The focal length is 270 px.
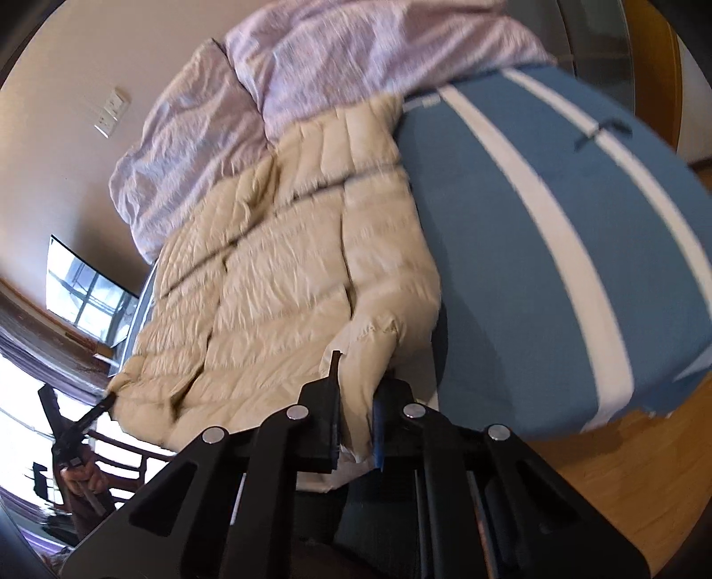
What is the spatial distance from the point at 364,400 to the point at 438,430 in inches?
1.30

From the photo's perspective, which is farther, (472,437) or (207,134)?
(207,134)

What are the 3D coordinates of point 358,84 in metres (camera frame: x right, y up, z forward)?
(0.005, 0.362, 0.387)

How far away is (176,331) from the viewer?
13.13 inches

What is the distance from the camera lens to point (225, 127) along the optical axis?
484 millimetres

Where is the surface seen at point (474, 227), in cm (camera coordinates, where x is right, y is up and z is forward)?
(9.9, 5.2, 21.2)

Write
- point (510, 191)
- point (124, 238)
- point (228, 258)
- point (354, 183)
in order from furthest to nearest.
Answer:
point (124, 238)
point (228, 258)
point (354, 183)
point (510, 191)

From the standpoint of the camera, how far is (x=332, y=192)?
0.298m

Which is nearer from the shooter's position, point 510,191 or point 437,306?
point 437,306

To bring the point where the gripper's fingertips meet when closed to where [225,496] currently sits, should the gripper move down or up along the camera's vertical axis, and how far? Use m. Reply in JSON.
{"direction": "down", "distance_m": 0.019}

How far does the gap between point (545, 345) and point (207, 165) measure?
2.318ft

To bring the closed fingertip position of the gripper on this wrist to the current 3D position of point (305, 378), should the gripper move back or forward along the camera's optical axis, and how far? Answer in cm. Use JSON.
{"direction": "forward", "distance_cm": 5.3}

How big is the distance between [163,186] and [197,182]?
12.8 cm

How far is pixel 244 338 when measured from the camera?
0.252 metres

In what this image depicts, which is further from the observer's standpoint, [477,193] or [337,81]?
[337,81]

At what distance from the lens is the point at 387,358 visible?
0.110 meters

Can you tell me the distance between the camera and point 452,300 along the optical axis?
19.4cm

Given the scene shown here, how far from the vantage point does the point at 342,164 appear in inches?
11.17

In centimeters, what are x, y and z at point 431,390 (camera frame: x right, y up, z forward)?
(5.1, -6.7, 17.0)

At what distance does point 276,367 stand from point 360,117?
32.1cm

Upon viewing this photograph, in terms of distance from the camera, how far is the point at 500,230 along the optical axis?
19.6 centimetres

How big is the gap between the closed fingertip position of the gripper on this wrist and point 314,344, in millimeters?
81

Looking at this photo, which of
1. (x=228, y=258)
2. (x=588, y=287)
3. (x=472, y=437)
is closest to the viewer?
(x=472, y=437)

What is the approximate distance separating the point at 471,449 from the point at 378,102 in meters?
0.408

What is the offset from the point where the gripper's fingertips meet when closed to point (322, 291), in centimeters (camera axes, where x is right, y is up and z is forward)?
(-2.8, 3.6, 9.4)

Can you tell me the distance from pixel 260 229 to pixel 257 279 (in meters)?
0.094

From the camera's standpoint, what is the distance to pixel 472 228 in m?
0.212
